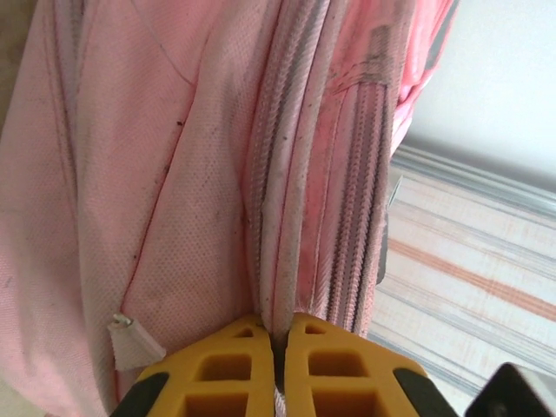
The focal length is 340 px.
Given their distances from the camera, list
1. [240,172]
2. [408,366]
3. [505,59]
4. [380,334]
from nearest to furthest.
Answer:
[408,366] → [240,172] → [505,59] → [380,334]

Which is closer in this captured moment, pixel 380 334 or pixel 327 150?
pixel 327 150

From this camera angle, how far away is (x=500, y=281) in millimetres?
778

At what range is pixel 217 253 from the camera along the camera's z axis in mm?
81

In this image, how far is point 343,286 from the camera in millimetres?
95

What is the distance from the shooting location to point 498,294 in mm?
769

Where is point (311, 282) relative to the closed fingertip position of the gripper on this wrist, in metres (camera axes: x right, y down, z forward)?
(0.008, -0.014, 0.003)

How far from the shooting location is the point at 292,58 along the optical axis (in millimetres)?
79

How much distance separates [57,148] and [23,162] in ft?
0.034

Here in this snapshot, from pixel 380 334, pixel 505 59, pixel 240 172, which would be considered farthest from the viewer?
pixel 380 334

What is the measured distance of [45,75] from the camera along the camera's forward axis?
0.086 metres

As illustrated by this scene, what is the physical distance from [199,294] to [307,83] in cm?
5.6

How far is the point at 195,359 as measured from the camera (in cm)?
6.8

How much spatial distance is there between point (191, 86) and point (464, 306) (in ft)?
2.838

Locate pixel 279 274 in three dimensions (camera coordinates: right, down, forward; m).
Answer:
(0.001, 0.016, 0.081)

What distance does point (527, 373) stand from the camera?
0.436 feet

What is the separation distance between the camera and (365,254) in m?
0.095

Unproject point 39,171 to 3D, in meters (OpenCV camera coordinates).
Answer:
(-0.062, -0.010, 0.089)

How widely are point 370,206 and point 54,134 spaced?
8.6 cm

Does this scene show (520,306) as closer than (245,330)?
No

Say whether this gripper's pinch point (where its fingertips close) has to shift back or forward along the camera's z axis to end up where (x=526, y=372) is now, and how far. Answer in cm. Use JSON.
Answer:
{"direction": "forward", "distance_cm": 4.1}

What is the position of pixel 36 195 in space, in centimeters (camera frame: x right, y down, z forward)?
(-6.4, -0.3, 9.0)

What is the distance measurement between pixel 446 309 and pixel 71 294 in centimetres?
84.6

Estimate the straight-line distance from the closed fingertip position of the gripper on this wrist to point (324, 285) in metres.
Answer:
0.018

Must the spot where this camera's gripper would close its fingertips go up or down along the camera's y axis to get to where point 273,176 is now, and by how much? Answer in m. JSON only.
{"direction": "up", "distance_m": 0.042}
